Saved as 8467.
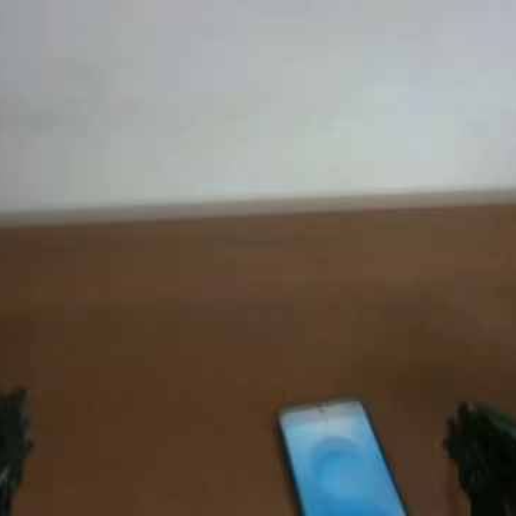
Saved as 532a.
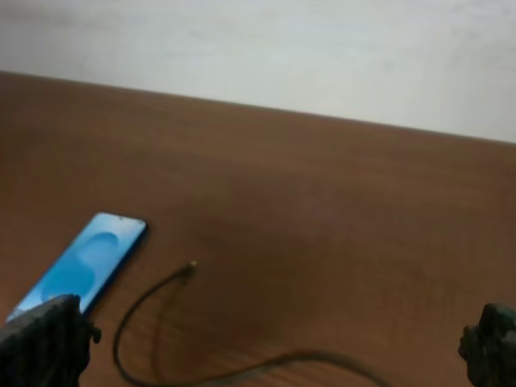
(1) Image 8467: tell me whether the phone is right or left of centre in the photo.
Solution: right
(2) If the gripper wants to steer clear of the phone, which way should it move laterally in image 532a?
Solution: right
